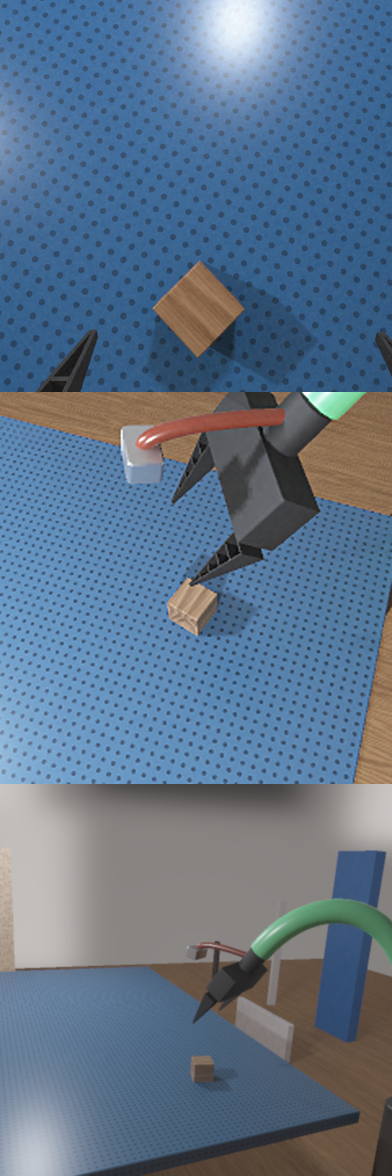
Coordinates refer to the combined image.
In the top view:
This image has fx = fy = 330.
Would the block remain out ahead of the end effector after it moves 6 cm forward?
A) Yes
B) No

A)

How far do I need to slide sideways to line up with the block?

Left: 1.8 cm

